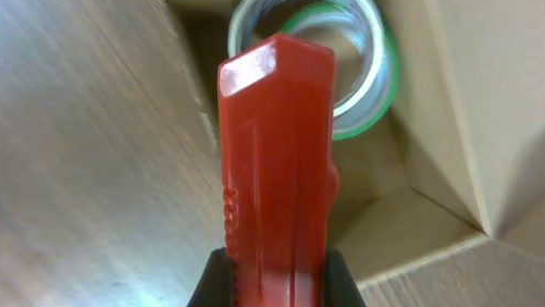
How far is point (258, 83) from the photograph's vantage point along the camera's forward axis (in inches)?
2.72

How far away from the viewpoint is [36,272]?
0.303m

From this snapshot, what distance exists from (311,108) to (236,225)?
0.099ft

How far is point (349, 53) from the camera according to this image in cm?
28.0

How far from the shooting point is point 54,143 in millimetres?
284

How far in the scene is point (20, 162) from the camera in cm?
28.6

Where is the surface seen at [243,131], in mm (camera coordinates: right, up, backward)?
(-6, 5, -73)

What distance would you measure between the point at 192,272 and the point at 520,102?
282 mm

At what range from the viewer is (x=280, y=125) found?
0.231 feet

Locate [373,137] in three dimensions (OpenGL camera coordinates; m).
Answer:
(0.087, 0.014, -0.302)

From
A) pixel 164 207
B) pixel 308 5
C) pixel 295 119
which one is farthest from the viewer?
pixel 164 207

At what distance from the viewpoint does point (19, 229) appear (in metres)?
0.296

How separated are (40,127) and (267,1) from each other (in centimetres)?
20.5

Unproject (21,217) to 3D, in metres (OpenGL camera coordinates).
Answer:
(-0.206, -0.052, -0.294)

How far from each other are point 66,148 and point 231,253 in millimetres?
260

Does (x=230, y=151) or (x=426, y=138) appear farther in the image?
(x=426, y=138)

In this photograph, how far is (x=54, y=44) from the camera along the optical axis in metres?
0.271

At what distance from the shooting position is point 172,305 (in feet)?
1.040

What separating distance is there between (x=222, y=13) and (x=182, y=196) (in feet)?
0.500

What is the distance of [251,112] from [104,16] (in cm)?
25.4

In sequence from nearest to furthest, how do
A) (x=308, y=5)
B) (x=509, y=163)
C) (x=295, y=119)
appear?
(x=295, y=119) → (x=509, y=163) → (x=308, y=5)

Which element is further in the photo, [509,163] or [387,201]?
[387,201]

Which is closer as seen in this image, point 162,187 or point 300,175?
point 300,175
